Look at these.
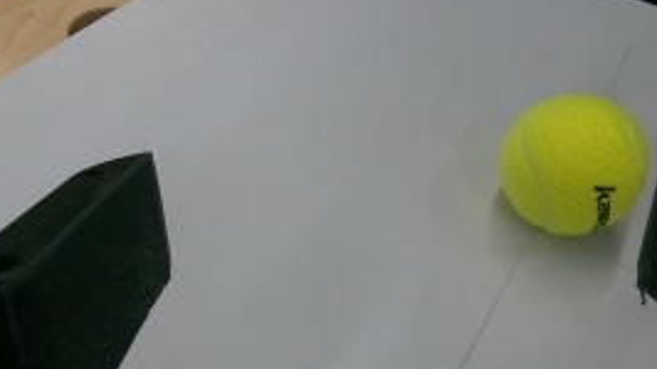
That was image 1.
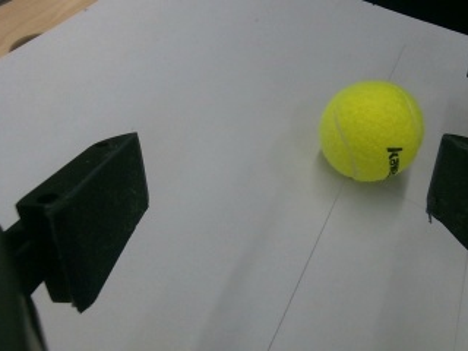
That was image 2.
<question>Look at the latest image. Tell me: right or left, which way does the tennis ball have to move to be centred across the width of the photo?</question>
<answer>Left.</answer>
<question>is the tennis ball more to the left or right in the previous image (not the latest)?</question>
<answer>Right.</answer>
